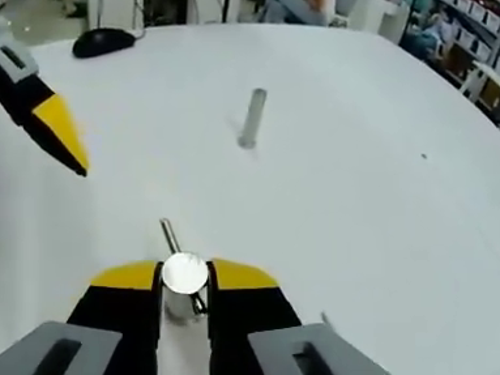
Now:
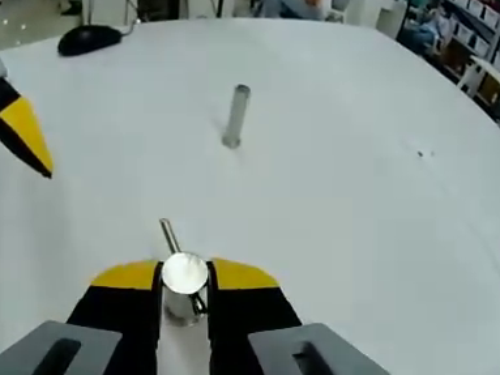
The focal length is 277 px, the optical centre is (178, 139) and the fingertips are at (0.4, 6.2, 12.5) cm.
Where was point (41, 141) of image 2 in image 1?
[75, 139]
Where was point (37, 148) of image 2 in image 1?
[72, 146]
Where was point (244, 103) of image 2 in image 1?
[261, 106]
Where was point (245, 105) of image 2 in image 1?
[261, 108]
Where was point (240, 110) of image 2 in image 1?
[257, 113]
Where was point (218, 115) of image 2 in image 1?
[234, 118]
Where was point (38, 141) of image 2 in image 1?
[73, 139]
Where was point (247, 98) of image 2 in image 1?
[263, 101]
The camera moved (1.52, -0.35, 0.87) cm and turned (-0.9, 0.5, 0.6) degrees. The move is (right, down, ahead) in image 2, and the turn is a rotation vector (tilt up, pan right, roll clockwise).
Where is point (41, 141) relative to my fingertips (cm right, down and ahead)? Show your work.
In image 1: (75, 139)
Lens distortion: too large to triangulate
Depth by eye ≈ 13.9 cm
Right of the camera ≈ -7.6 cm
Down from the camera ≈ 0.1 cm
Offset = (right, down, depth) - fingertips = (-7.6, 0.1, 13.9) - (0.4, 6.2, 12.5) = (-8.0, -6.1, 1.4) cm
Would the fingertips close on that exact spot? no
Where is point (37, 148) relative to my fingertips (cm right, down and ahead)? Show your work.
In image 1: (72, 146)
Lens distortion: too large to triangulate
Depth by eye ≈ 13.7 cm
Right of the camera ≈ -7.7 cm
Down from the camera ≈ 0.5 cm
Offset = (right, down, depth) - fingertips = (-7.7, 0.5, 13.7) - (0.4, 6.2, 12.5) = (-8.1, -5.7, 1.2) cm
Would the fingertips close on that exact spot? no
